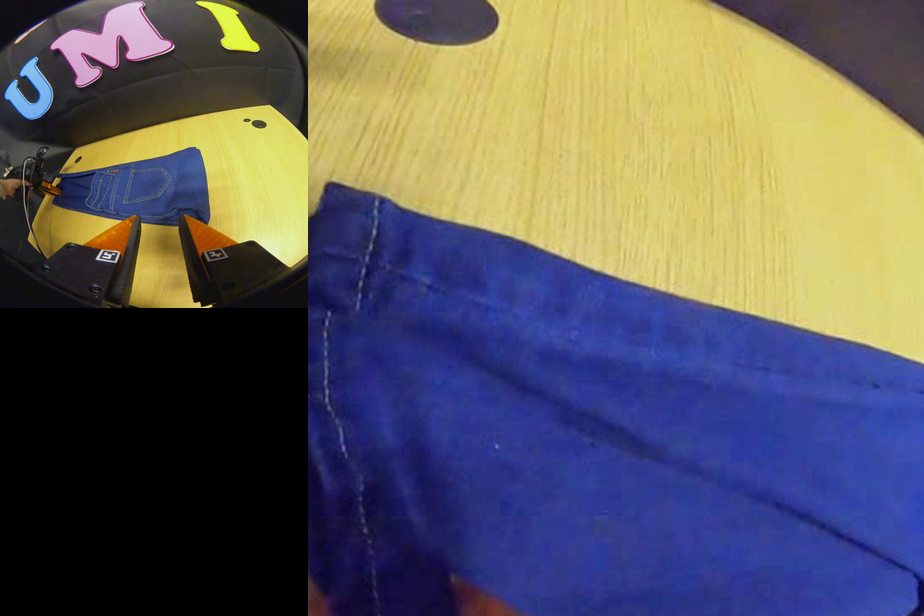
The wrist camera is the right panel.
Q: Compare the jeans at 642,475 with the spot at pixel 621,114: which one is closer to the camera? Reply in plain English.
A: The nearer one is the jeans at 642,475.
Q: Compare the spot at pixel 383,526 with the spot at pixel 634,458: which one is closer to the camera? Reply in plain English.
A: The nearer one is the spot at pixel 383,526.
Q: Compare the spot at pixel 390,15 with the spot at pixel 388,340: which one is closer to the camera? Reply in plain English.
A: The nearer one is the spot at pixel 388,340.
Q: Compare the spot at pixel 420,224 with the spot at pixel 861,238: which one is closer to the camera? Reply in plain English.
A: The nearer one is the spot at pixel 420,224.
Q: If I drew a straight line from the spot at pixel 861,238 to the spot at pixel 420,224, how long would it be (m)? Round it. Reply in plain English.
A: 0.24 metres or so.
